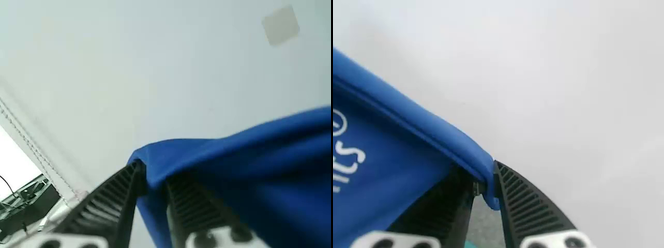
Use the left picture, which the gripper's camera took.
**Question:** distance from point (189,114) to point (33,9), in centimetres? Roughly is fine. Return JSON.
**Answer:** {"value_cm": 38}

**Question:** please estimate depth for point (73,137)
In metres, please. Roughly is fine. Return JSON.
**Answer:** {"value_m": 0.54}

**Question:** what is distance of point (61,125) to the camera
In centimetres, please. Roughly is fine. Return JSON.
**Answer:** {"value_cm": 53}

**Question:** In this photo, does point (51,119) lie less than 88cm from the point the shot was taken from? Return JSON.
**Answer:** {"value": true}

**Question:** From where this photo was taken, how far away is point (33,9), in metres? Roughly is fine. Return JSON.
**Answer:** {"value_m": 0.45}

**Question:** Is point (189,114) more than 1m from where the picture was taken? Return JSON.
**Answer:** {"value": false}

